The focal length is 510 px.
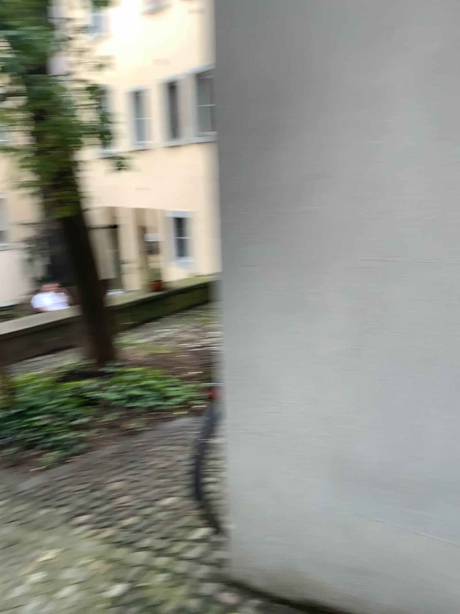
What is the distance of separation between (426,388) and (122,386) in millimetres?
3470

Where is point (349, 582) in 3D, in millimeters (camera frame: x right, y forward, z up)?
(411, 1741, -960)

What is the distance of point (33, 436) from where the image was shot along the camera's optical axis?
369 centimetres

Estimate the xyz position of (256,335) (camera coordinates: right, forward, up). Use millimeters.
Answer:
(91, 1711, -119)

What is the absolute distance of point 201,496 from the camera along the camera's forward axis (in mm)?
2010

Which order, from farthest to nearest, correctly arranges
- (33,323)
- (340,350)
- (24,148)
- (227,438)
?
(33,323)
(24,148)
(227,438)
(340,350)

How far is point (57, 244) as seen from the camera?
473cm

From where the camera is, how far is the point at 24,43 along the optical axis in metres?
2.64

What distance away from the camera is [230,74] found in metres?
1.54

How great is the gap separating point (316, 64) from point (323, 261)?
55 cm

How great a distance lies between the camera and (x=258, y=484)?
1.84 meters

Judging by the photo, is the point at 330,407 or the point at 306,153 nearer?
the point at 306,153

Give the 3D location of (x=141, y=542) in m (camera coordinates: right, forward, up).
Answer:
(-0.41, 2.40, -1.13)

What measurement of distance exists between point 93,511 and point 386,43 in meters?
2.53

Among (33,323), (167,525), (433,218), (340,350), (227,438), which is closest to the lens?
(433,218)

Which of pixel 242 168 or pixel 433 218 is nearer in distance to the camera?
pixel 433 218

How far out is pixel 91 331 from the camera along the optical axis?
4.93 meters

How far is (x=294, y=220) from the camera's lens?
1.55 meters

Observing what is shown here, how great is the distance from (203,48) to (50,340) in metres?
3.79

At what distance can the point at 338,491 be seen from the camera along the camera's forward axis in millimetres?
1685

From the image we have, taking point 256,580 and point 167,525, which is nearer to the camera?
point 256,580

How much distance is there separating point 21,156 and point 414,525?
3249mm

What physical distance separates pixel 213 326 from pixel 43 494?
186cm
